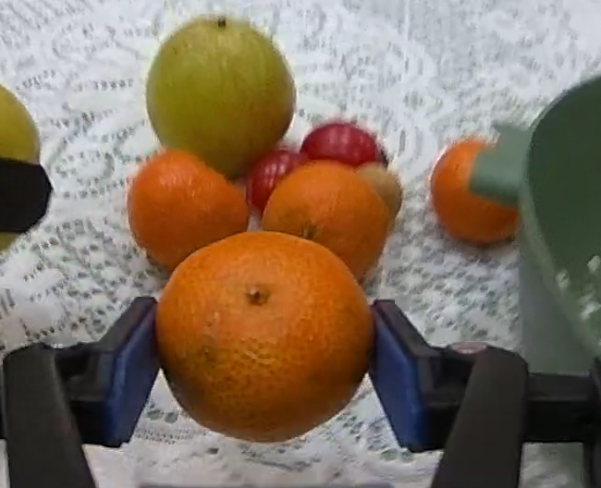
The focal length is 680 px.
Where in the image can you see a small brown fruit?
[384,187]

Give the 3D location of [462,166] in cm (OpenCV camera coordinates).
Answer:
(6.4, -2.9, 26.7)

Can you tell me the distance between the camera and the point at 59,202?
289mm

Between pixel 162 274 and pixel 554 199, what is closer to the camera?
pixel 554 199

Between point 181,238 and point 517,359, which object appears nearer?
point 517,359

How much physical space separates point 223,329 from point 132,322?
16 mm

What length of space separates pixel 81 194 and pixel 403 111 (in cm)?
16.8

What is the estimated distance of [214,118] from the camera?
26.8 centimetres

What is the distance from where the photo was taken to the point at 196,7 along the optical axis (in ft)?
1.414

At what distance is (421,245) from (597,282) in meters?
0.075

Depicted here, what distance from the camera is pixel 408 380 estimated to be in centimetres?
10.6

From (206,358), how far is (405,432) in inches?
1.51

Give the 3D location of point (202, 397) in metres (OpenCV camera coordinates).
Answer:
(-0.017, 0.028, 0.124)

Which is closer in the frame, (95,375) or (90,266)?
(95,375)

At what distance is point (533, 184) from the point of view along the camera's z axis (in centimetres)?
20.3

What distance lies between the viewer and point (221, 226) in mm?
242

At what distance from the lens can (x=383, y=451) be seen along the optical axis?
0.698ft

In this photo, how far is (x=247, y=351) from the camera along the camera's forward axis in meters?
0.121
